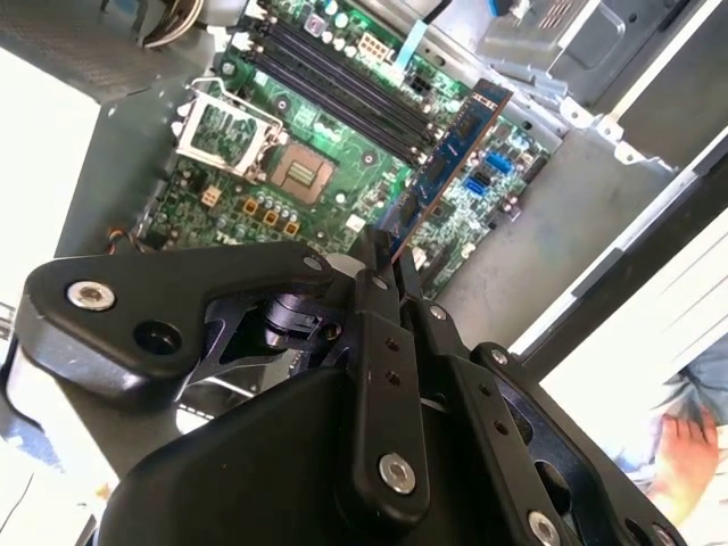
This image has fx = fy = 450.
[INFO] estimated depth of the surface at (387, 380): 0.081 m
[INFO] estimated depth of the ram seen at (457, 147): 0.143 m
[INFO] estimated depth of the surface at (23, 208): 0.215 m
